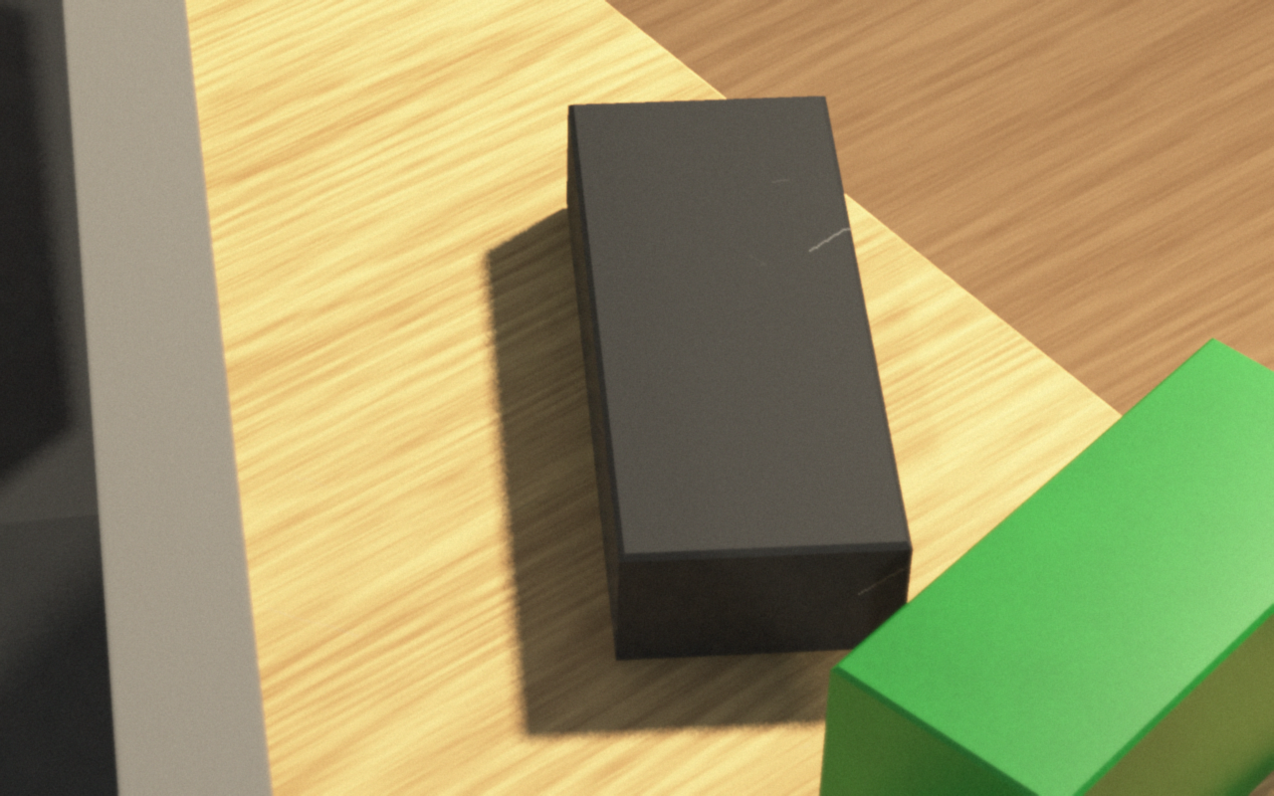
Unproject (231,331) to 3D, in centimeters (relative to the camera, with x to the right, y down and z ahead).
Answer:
(-5.9, -1.0, 53.1)

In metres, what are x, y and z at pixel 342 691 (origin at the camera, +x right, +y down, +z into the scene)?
(-0.038, 0.038, 0.481)

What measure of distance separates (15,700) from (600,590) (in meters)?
0.079

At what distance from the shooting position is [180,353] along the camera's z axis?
351mm

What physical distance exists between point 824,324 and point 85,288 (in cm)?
16.7

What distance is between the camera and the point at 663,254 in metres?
0.515

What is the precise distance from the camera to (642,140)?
533mm

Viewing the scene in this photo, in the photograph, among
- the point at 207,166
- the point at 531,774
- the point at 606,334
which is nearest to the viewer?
the point at 531,774

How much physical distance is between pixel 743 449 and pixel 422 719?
0.182 ft

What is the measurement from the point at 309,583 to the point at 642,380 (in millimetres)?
53

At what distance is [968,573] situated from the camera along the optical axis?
1.463 feet

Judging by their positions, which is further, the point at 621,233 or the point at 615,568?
the point at 621,233

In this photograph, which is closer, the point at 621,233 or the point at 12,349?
the point at 12,349

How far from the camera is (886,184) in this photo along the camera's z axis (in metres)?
1.870

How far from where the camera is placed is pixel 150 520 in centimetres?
33.5

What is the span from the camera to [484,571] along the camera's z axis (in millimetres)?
497

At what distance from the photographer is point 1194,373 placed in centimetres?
47.3

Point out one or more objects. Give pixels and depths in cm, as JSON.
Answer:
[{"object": "box", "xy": [731, 381], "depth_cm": 49.6}]
